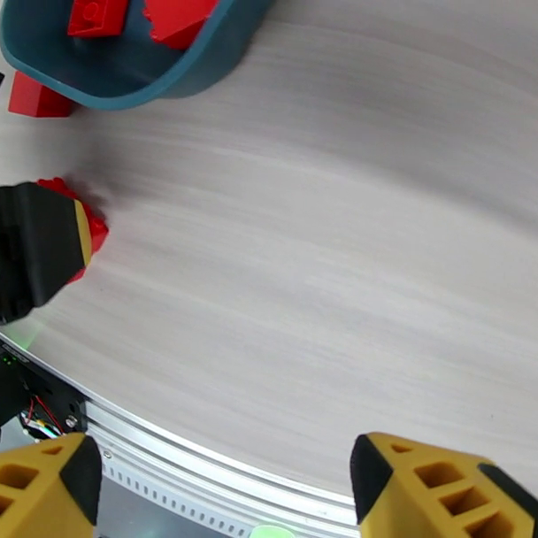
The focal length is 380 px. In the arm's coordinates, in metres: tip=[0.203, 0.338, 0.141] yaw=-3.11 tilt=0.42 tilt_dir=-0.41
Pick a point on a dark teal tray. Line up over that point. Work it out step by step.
Dark teal tray: pixel (122, 72)
Spot straight below the gripper: (323, 297)
Gap right in the picture: about -0.125 m
Gap up in the picture: about 0.136 m
Picture right, in the arm's axes = (cos(yaw), sin(yaw)) = (cos(-3.11), sin(-3.11)) = (-1.000, -0.032)
Picture up, in the arm's axes = (-sin(yaw), cos(yaw)) = (0.032, -1.000)
Move = gap right * picture right + gap up * picture up = -0.125 * (-1.000, -0.032) + 0.136 * (0.032, -1.000) = (0.129, -0.132) m
New position = tip + move = (0.203, 0.338) + (0.129, -0.132) = (0.332, 0.206) m
Distance to move = sqrt(0.129^2 + (-0.132)^2) = 0.185 m
Lined up to begin with (within 0.02 m)? 0.185 >= 0.02, so no
